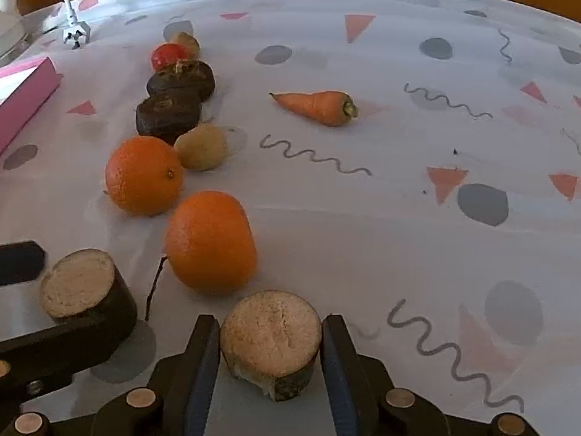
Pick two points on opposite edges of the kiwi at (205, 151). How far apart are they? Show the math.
Actual size ≈ 2.6 cm
Opposite edges: (191, 129), (216, 168)
Size in pixels = sqrt((216 - 191)^2 + (168 - 129)^2) = 46 px
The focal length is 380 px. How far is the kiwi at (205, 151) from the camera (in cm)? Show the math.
Distance = focal length * actual size / size in pixels = 380 * 2.6 / 46 = 21.5 cm
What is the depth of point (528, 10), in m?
0.319
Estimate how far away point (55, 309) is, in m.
0.122
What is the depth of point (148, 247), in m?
0.172
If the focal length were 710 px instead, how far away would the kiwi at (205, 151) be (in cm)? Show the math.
Distance = focal length * actual size / size in pixels = 710 * 2.6 / 46 = 40.1 cm
